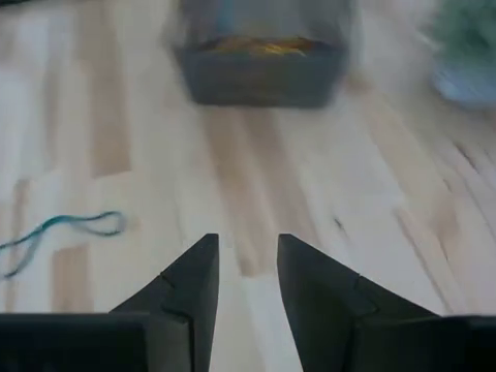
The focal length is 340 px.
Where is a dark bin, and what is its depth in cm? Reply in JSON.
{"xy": [265, 71], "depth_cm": 34.9}
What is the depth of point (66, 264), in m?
0.326
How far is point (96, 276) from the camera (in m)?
0.318
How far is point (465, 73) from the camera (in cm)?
33.1
